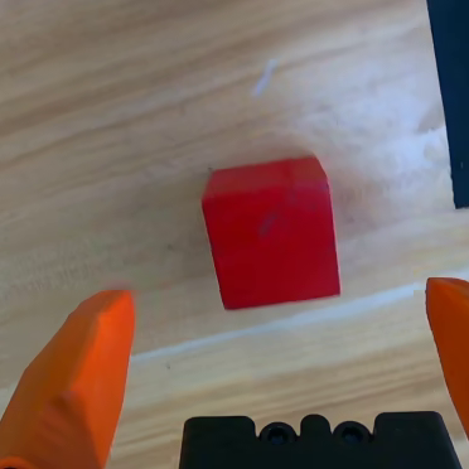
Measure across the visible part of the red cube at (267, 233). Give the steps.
Real size ≈ 3.9 cm
Opposite edges: (209, 242), (332, 224)
Size in the image = √((332 − 209)² + (242 − 224)²) = 124 px
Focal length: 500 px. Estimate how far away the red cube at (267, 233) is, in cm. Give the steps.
Depth = focal length × real size ÷ size in the image = 500 × 3.9 ÷ 124 = 15.7 cm
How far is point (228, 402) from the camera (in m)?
0.235
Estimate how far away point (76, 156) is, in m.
0.189
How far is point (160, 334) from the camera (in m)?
0.220
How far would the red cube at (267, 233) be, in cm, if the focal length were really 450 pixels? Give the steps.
Depth = focal length × real size ÷ size in the image = 450 × 3.9 ÷ 124 = 14.2 cm
